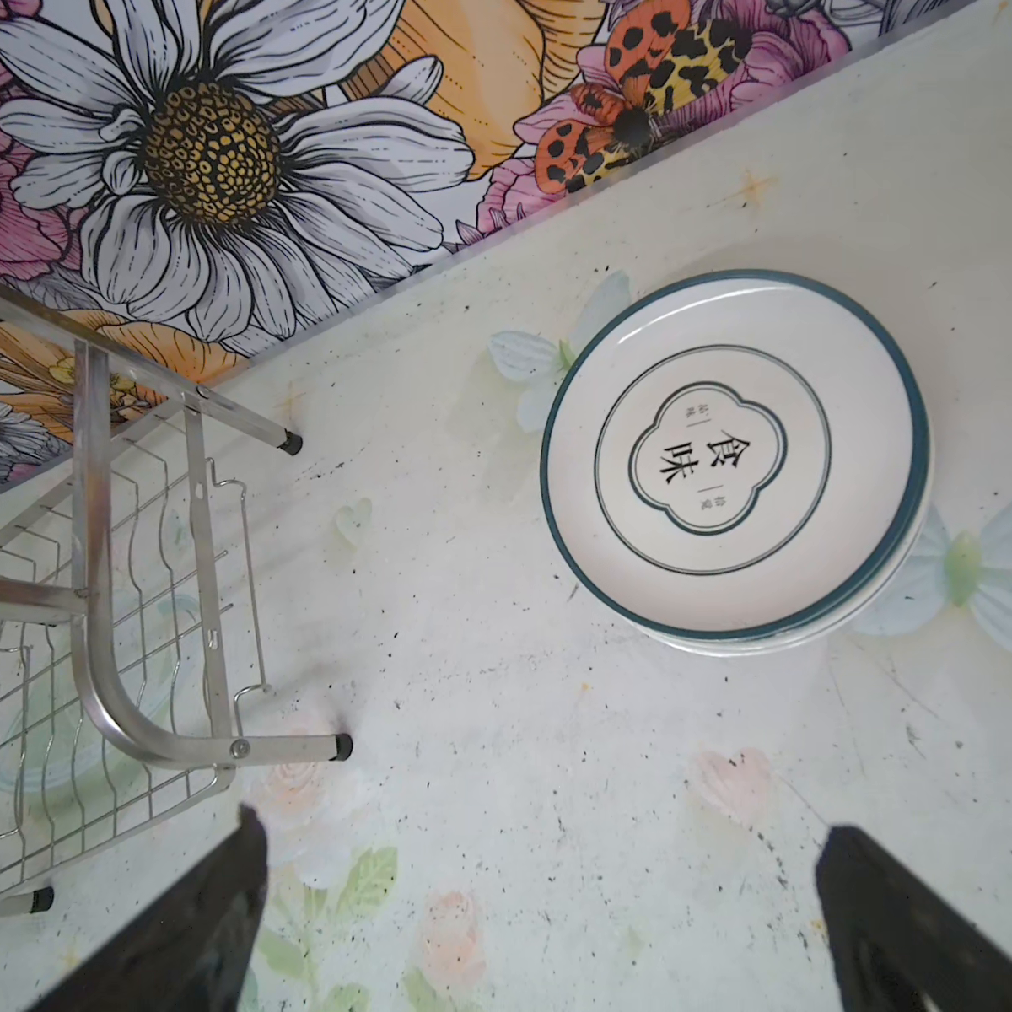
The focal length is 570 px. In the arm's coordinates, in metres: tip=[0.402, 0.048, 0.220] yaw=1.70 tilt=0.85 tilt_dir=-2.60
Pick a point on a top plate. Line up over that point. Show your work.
Top plate: pixel (736, 440)
Where the gripper would land: (718, 767)
Offset right in the picture ≈ 0.027 m
Offset up in the picture ≈ 0.150 m
Picture right, in the arm's axes = (cos(yaw), sin(yaw)) = (cos(1.70), sin(1.70)) = (-0.129, 0.992)
Picture up, in the arm's axes = (-sin(yaw), cos(yaw)) = (-0.992, -0.129)
Move = offset right × picture right + offset up × picture up = 0.027 × (-0.129, 0.992) + 0.150 × (-0.992, -0.129) = (-0.152, 0.007) m
Goal = tip + move = (0.402, 0.048) + (-0.152, 0.007) = (0.250, 0.055) m
Length of the move = √((-0.152)² + 0.007²) = 0.152 m
Lined up to begin with (within 0.02 m)? 0.152 ≥ 0.02, so no
